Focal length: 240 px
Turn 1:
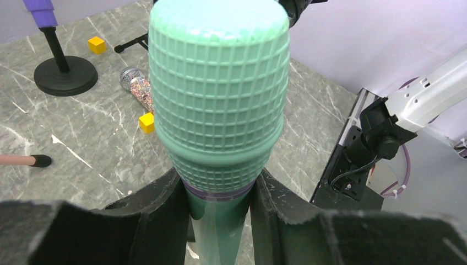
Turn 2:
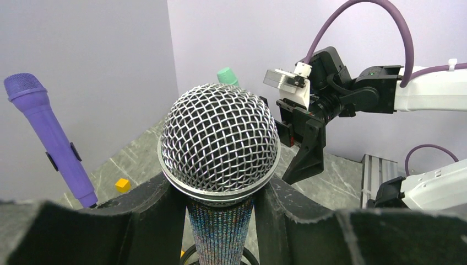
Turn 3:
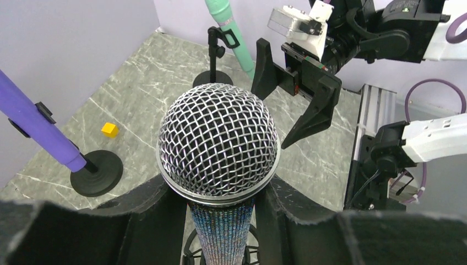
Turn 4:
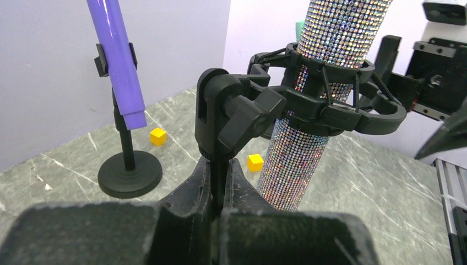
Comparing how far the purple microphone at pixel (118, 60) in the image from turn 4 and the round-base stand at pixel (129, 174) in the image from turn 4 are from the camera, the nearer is the purple microphone.
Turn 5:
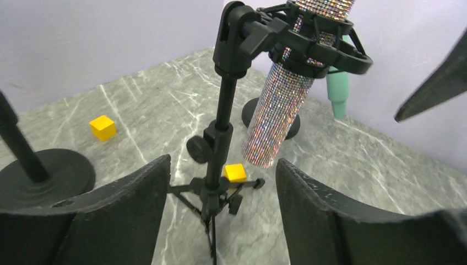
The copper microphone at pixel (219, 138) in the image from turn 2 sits 9.0 cm from the camera.
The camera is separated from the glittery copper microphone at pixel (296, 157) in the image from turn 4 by 16.7 cm.
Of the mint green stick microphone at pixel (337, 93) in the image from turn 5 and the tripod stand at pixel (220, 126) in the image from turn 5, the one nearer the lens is the tripod stand.
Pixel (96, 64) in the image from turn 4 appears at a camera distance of 30.9 cm.
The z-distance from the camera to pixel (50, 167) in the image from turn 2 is 57.3 cm.
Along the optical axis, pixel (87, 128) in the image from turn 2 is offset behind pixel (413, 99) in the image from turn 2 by 29.5 cm.
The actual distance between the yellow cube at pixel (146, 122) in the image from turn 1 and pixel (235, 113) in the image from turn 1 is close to 40.5 cm.
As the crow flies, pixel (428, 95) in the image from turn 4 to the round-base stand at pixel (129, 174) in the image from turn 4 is 47.2 cm.
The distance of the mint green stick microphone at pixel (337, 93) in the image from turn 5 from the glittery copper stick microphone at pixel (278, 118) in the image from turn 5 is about 20.8 cm.
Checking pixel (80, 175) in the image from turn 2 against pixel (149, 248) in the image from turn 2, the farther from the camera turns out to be pixel (80, 175) in the image from turn 2.
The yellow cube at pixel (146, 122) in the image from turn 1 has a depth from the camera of 43.6 cm.
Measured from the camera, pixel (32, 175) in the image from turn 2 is 54.2 cm away.
